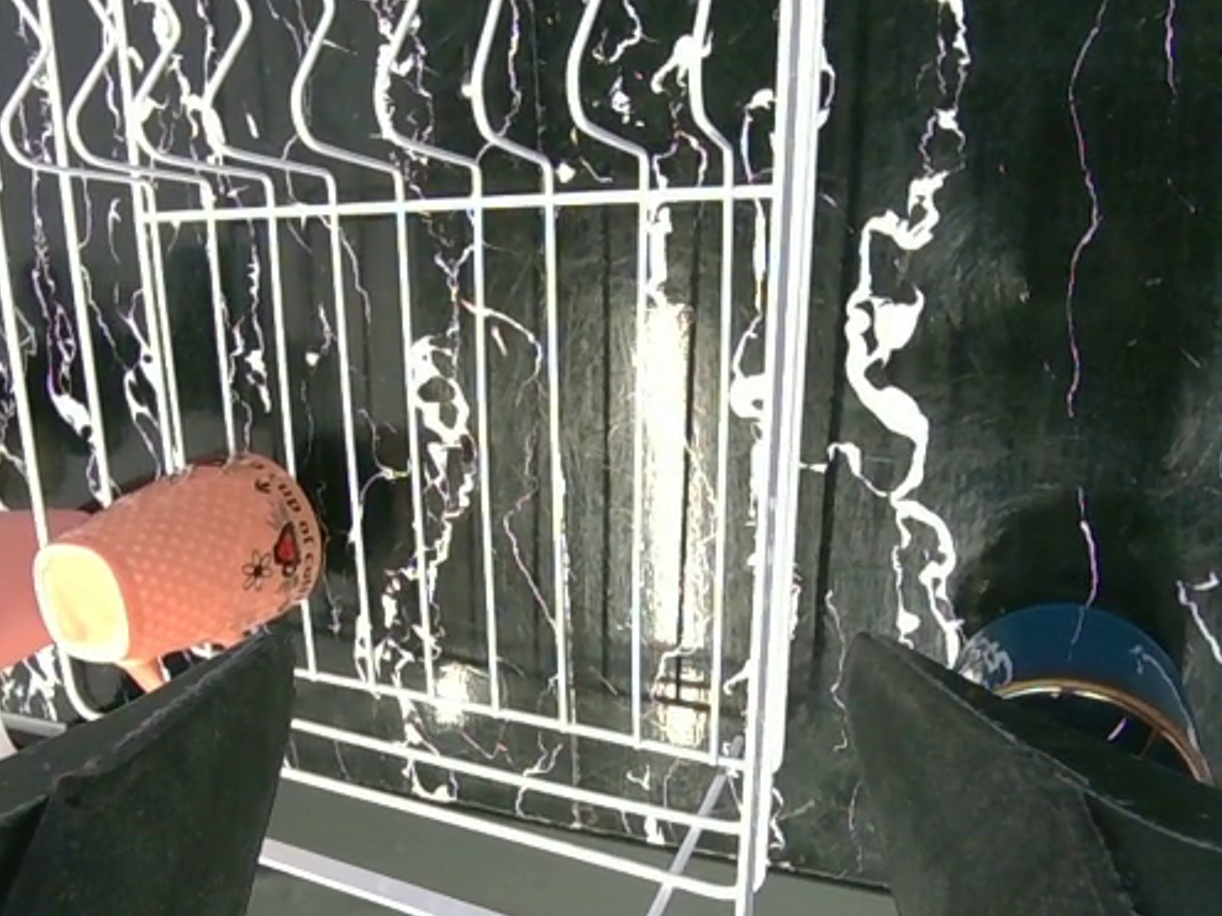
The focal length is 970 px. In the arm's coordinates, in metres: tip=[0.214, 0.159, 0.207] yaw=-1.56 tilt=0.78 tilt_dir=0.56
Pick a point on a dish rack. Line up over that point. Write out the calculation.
Dish rack: pixel (549, 638)
Where the gripper would land: (842, 470)
Gap right in the picture ≈ -0.112 m
Gap up in the picture ≈ -0.076 m
Picture right, in the arm's axes = (cos(yaw), sin(yaw)) = (cos(-1.56), sin(-1.56)) = (0.011, -1.000)
Picture up, in the arm's axes = (-sin(yaw), cos(yaw)) = (1.000, 0.011)
Move = gap right · picture right + gap up · picture up = -0.112 · (0.011, -1.000) + (-0.076) · (1.000, 0.011) = (-0.077, 0.111) m
New position = tip + move = (0.214, 0.159) + (-0.077, 0.111) = (0.137, 0.270) m
Length of the move = √((-0.077)² + 0.111²) = 0.135 m
Lined up before the move (within 0.02 m)? 0.135 ≥ 0.02, so no
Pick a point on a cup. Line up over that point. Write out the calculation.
Cup: pixel (203, 556)
Where the gripper would land: (842, 470)
Gap right in the picture ≈ -0.200 m
Gap up in the picture ≈ -0.032 m
Picture right, in the arm's axes = (cos(yaw), sin(yaw)) = (cos(-1.56), sin(-1.56)) = (0.011, -1.000)
Picture up, in the arm's axes = (-sin(yaw), cos(yaw)) = (1.000, 0.011)
Move = gap right · picture right + gap up · picture up = -0.200 · (0.011, -1.000) + (-0.032) · (1.000, 0.011) = (-0.034, 0.200) m
New position = tip + move = (0.214, 0.159) + (-0.034, 0.200) = (0.180, 0.359) m
Length of the move = √((-0.034)² + 0.200²) = 0.203 m
Lined up before the move (within 0.02 m)? 0.203 ≥ 0.02, so no
